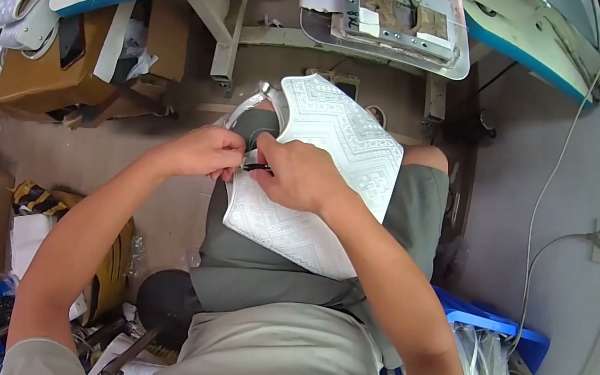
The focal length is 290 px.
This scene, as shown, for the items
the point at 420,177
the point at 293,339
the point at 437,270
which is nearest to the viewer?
the point at 293,339

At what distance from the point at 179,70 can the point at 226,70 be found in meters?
0.159

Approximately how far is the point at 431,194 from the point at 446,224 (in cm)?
62.2

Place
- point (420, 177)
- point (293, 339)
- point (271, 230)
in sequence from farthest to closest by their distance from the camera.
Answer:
point (420, 177) > point (271, 230) > point (293, 339)

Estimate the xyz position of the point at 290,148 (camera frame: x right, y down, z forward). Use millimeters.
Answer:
(-11, -49, 370)

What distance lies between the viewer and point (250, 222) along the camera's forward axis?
1.346 feet

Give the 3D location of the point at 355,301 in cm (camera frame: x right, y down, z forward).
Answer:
(8.7, 16.6, 41.1)

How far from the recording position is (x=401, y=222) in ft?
1.561

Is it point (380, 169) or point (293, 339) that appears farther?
point (380, 169)

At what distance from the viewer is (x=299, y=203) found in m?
0.345

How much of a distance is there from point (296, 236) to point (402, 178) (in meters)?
0.232

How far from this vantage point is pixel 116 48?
0.542 metres

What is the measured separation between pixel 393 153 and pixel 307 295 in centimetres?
30.5

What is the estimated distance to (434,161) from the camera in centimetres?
54.5

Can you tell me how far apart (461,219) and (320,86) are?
80.7 centimetres

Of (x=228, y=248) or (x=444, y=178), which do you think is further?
(x=444, y=178)

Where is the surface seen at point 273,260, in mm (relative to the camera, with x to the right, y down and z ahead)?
(-39, 109, 428)

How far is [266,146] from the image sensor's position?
0.382 m

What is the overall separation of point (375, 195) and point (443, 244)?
60.5cm

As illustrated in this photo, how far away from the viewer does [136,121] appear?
1.093 meters

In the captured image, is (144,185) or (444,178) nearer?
(144,185)

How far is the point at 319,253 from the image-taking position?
425mm

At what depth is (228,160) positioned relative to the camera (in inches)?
15.04
